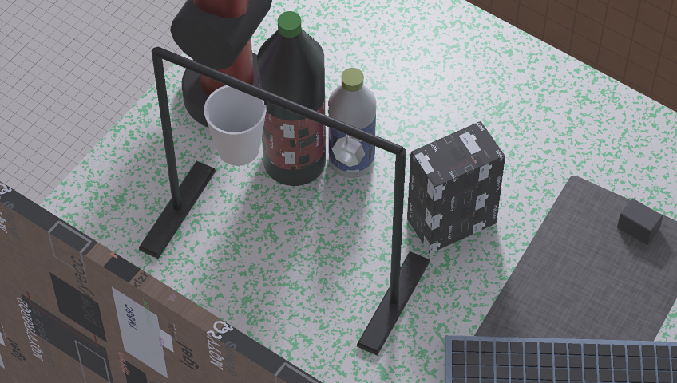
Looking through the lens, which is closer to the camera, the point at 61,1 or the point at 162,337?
the point at 162,337

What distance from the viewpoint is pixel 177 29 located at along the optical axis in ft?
8.13

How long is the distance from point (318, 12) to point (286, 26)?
418 millimetres

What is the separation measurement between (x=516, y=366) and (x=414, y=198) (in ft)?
0.86

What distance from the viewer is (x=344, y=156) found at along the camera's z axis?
220.9 cm

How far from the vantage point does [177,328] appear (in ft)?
6.17

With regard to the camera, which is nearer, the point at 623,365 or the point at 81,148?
the point at 623,365

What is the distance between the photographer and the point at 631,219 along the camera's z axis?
2.49 metres

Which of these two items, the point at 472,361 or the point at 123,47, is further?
the point at 123,47

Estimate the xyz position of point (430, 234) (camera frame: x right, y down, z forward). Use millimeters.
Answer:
(123, 57, 2465)

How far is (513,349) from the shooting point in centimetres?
240.5

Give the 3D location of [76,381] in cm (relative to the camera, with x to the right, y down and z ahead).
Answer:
(-31.2, 22.6, 219.8)

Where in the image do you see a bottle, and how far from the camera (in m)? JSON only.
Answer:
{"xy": [354, 112], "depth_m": 2.457}

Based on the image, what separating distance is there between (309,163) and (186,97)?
214mm

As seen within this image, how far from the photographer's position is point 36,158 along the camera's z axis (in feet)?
11.07

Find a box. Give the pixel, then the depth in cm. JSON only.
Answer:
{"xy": [455, 187], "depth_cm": 239.6}

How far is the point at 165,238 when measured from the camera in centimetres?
250.6

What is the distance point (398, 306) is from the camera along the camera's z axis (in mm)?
2446

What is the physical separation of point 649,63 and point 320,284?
70.5 centimetres
